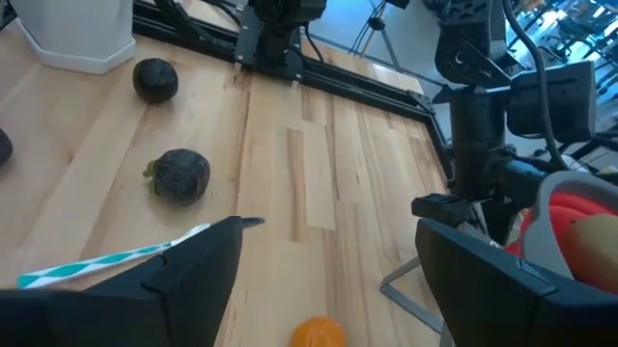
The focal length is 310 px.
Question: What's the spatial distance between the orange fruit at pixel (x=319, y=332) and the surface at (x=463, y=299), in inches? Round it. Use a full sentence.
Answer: Measured point to point, the orange fruit at pixel (x=319, y=332) and the surface at (x=463, y=299) are 9 inches apart.

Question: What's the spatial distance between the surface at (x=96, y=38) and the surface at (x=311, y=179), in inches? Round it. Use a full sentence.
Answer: Measured point to point, the surface at (x=96, y=38) and the surface at (x=311, y=179) are 13 inches apart.

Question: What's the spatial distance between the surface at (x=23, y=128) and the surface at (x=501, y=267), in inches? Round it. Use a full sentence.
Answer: Measured point to point, the surface at (x=23, y=128) and the surface at (x=501, y=267) are 18 inches apart.

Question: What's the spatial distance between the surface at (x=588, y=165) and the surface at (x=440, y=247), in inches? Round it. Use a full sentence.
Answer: Measured point to point, the surface at (x=588, y=165) and the surface at (x=440, y=247) are 144 inches apart.

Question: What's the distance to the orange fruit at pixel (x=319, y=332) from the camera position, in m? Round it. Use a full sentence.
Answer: Looking through the camera, the orange fruit at pixel (x=319, y=332) is about 0.29 metres away.

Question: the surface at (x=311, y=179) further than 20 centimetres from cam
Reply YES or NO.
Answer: YES

